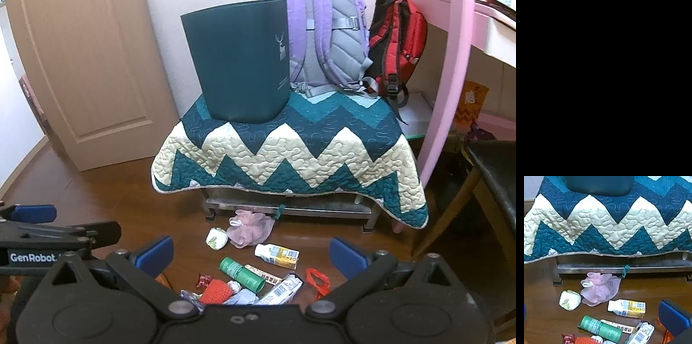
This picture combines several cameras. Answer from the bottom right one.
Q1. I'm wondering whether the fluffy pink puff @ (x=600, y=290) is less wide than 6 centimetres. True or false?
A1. false

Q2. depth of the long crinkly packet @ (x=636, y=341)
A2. 59.9 centimetres

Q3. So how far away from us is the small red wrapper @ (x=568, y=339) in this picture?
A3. 63.6 centimetres

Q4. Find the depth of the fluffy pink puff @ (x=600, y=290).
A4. 71.2 centimetres

